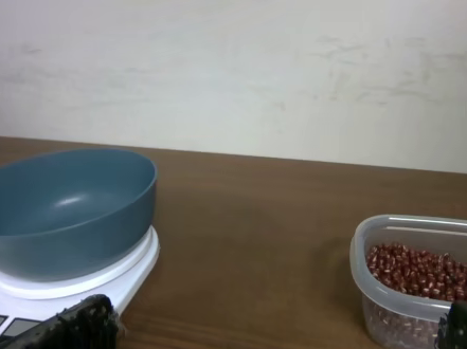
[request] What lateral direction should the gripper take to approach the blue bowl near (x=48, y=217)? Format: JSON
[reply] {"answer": "left"}
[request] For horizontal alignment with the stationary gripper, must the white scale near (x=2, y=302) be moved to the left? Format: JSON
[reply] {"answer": false}
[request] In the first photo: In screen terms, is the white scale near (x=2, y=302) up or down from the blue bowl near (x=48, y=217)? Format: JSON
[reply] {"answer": "down"}
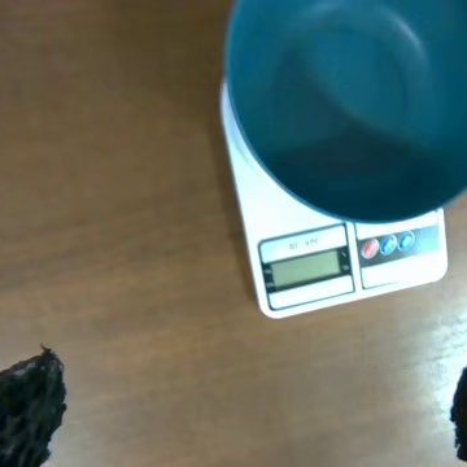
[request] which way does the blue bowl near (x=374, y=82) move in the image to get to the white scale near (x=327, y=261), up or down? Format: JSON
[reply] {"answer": "down"}
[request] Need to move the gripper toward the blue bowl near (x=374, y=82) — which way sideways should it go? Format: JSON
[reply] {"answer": "right"}
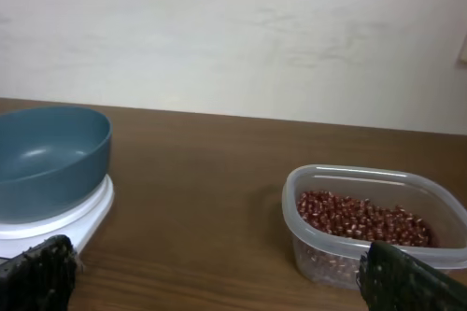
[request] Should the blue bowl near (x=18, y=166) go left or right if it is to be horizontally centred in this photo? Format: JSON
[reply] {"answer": "right"}
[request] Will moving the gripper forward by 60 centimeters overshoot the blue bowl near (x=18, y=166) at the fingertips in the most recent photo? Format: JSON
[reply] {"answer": true}
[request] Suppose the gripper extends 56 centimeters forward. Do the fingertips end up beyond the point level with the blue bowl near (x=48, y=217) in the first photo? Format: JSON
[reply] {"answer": true}
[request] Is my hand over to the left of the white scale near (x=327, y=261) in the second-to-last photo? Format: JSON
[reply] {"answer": true}
